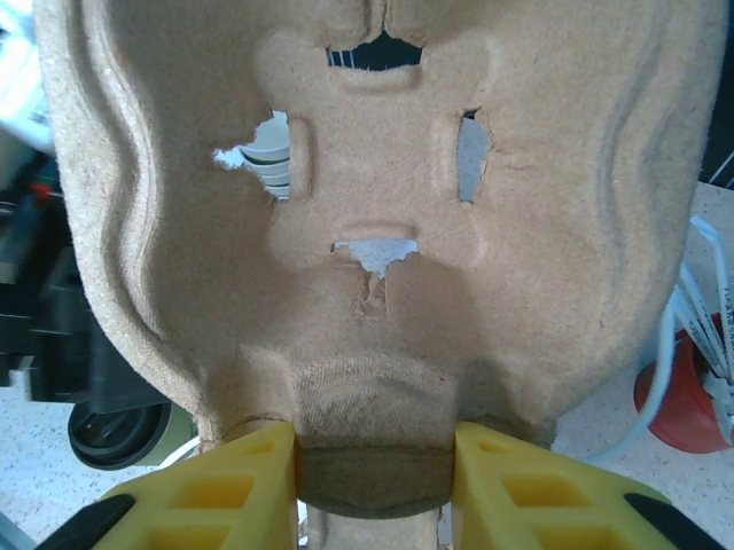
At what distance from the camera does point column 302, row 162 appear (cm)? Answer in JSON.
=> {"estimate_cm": 10.6}
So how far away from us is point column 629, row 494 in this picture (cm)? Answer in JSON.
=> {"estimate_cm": 6.2}
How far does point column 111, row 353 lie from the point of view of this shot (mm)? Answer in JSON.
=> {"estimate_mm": 152}
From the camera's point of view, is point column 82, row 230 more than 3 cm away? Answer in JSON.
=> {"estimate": true}
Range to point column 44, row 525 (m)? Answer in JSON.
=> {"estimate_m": 0.461}
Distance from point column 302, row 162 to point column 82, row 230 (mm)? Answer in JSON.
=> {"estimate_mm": 49}
